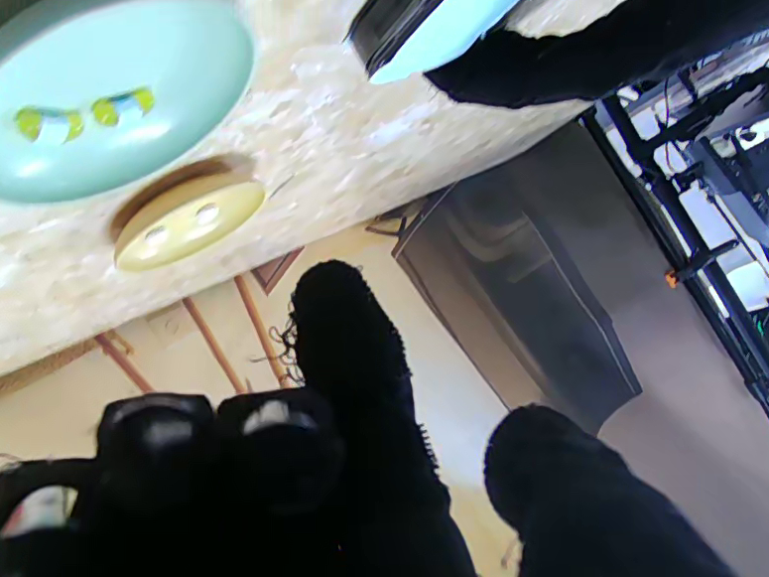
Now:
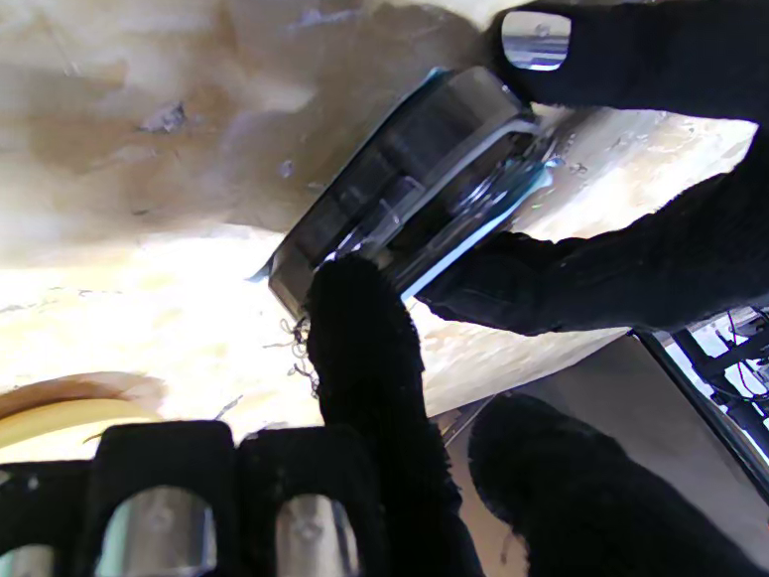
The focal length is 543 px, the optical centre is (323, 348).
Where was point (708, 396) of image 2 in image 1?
[637, 176]
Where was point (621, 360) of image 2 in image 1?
[567, 148]
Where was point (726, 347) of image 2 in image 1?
[659, 129]
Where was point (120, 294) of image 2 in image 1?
[266, 93]
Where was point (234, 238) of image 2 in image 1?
[338, 50]
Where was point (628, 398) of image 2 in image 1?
[569, 179]
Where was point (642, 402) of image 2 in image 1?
[580, 182]
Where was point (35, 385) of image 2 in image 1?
[192, 165]
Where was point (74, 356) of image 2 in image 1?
[224, 139]
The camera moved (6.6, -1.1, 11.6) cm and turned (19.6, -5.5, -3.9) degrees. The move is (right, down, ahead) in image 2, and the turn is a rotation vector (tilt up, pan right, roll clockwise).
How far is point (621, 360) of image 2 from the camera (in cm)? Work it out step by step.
In image 1: (567, 148)
Lens distortion: small
Without the rotation = (567, 148) rotated by (-19.6, 5.5, 3.9) degrees = (623, 356)
Disparity in y = 356 - 360 = -4 px, too small to triangulate
Depth ≈ 79.1 cm
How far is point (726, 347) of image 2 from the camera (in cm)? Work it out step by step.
In image 1: (659, 129)
Lens distortion: small
Without the rotation = (659, 129) rotated by (-19.6, 5.5, 3.9) degrees = (717, 343)
Disparity in x = 717 - 726 = -9 px, too small to triangulate
Depth ≈ 105.9 cm
